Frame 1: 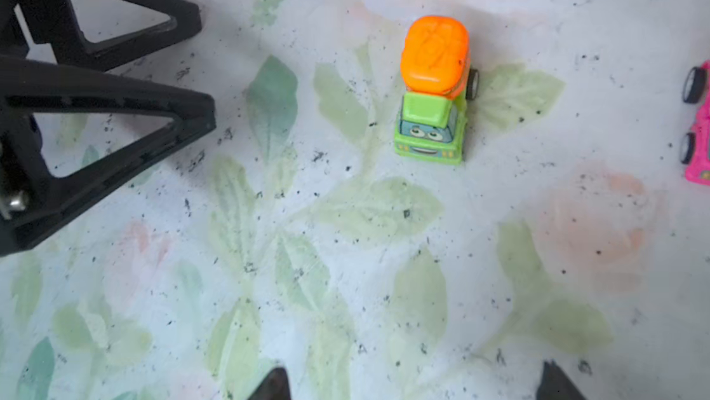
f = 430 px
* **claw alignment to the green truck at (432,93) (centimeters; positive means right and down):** (0.9, -3.1)
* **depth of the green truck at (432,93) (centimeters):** 16.3
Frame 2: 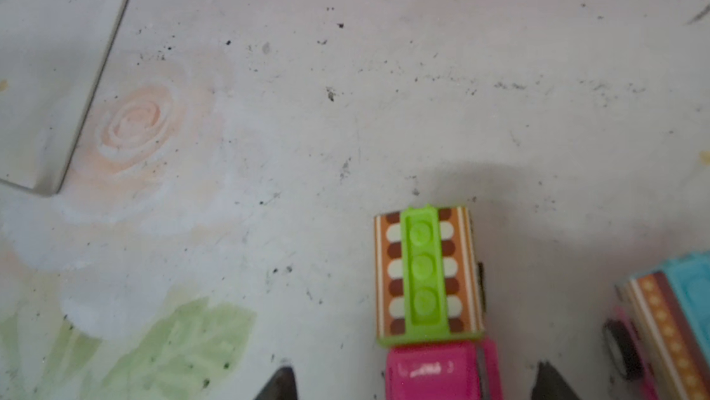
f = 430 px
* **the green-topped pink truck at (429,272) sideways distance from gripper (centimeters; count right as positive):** 0.5
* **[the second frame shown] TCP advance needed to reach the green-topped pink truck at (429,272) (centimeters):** 1.5
